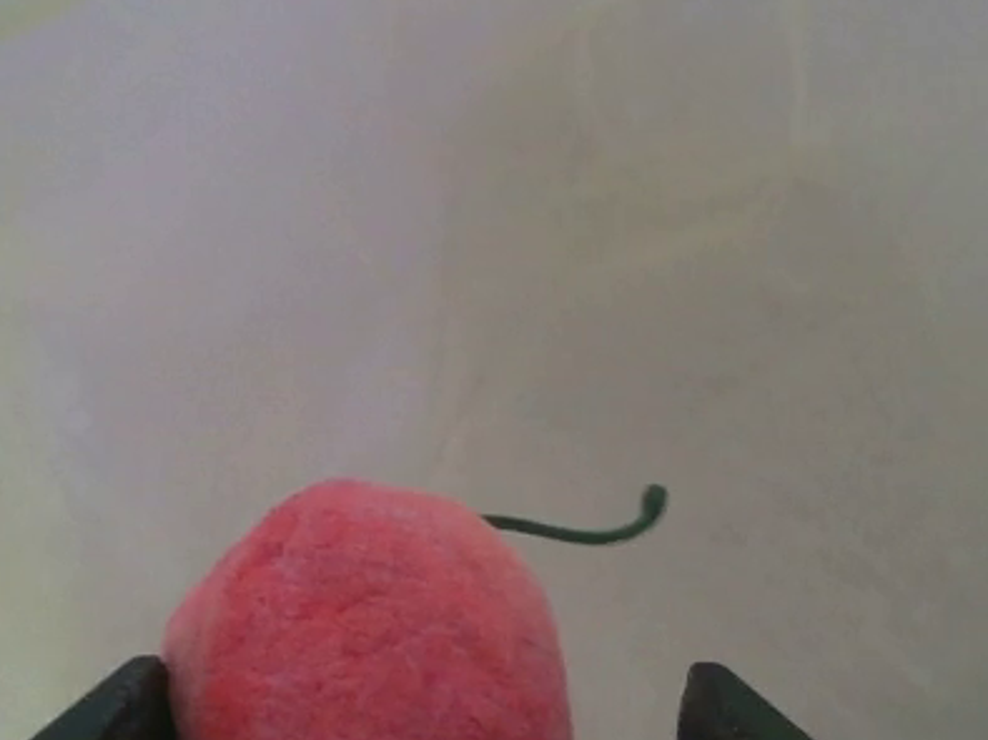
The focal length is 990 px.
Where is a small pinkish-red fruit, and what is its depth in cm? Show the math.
Position in the image: (374, 711)
Endpoints: (175, 709), (571, 718)
Size in the image = √((571 - 175)² + (718 - 709)²) = 396 px
Physical size ≈ 3.9 cm
Distance from the camera = focal length × physical size / size in the image = 990 × 3.9 / 396 = 9.8 cm
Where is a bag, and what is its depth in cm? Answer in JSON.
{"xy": [630, 161], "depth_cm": 18.0}
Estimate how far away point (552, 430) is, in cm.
17.2
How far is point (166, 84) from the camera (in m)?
0.265
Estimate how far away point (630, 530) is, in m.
0.156
